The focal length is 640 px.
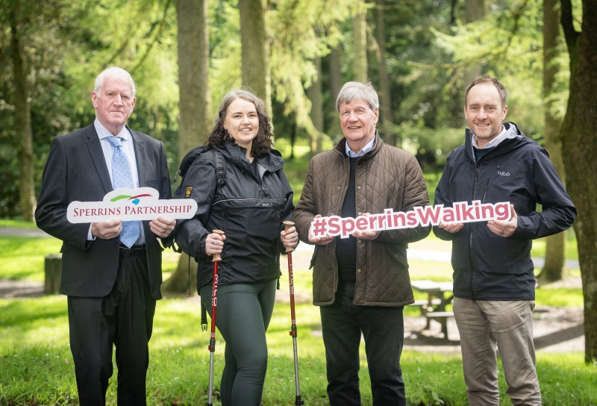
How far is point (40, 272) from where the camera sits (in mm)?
13359

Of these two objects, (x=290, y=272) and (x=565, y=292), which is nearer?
(x=290, y=272)

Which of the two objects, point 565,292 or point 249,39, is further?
point 565,292

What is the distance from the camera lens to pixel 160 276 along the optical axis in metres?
4.14

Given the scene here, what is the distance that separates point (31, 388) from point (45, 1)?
1386 centimetres

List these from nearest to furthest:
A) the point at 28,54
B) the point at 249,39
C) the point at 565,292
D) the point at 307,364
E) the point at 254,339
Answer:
the point at 254,339, the point at 307,364, the point at 249,39, the point at 565,292, the point at 28,54

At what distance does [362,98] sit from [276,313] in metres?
7.34

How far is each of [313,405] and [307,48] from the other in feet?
28.9

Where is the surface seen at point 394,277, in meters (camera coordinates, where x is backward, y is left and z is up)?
(-4.04, -0.61, -0.47)

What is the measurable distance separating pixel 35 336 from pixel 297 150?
4436 centimetres

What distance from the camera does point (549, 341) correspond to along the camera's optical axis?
10188 mm

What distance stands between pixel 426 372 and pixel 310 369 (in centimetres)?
112

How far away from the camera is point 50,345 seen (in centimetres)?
691

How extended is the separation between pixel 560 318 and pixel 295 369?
8722mm

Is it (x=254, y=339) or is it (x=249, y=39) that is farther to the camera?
(x=249, y=39)

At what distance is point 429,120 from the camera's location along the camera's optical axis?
3316cm

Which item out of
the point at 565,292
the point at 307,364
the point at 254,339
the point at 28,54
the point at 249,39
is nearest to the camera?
the point at 254,339

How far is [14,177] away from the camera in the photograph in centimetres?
2659

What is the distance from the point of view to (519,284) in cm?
390

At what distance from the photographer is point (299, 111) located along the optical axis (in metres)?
13.4

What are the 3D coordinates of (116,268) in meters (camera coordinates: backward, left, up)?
(-3.89, 1.11, -0.40)

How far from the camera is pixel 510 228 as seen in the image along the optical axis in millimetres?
3732

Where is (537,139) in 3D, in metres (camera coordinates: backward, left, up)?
(-15.20, -5.71, 1.52)
